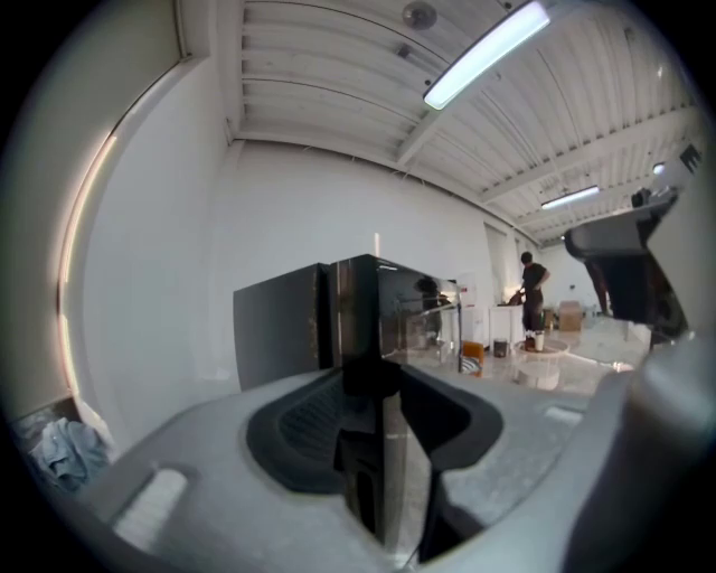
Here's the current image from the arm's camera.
Checking: how far is the surface at (510, 287) from my camera right now (centimetres)? No need to be exact. Just the number.
310
I'm wondering how far the surface at (313, 261) is from the surface at (469, 284). In centimetres, please. No need to be exact. Just the number.
191
Tell me the depth offset from the surface at (256, 169) to the surface at (464, 253). In centimetres, please. No need to be exact. Just the number.
108
Would you say the surface at (313, 261) sits under 94cm away from the camera? (yes/no)
No
Is the surface at (234, 176) less than 300cm away from where the picture was taken? (yes/no)
Yes
